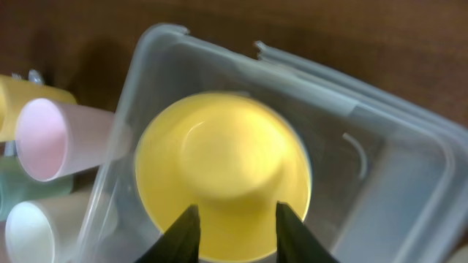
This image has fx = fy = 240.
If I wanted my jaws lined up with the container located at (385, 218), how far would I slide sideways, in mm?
124 mm right
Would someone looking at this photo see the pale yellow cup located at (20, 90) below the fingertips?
no
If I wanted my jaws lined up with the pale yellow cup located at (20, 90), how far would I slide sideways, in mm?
229 mm left
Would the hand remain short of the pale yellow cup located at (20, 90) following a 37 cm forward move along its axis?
no
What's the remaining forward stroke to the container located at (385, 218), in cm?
7.3 cm
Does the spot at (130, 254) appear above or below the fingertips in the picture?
below
